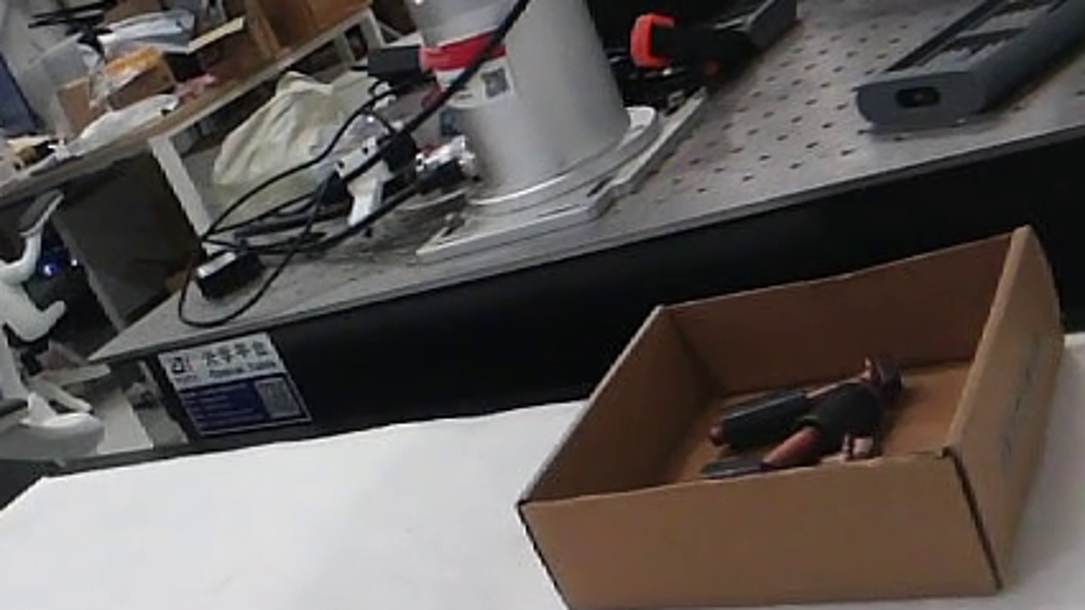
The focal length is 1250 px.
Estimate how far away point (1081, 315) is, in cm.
51.7
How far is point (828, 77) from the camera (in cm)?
68.9
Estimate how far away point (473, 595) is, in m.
0.506
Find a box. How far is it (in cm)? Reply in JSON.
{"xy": [759, 542], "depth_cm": 39.8}
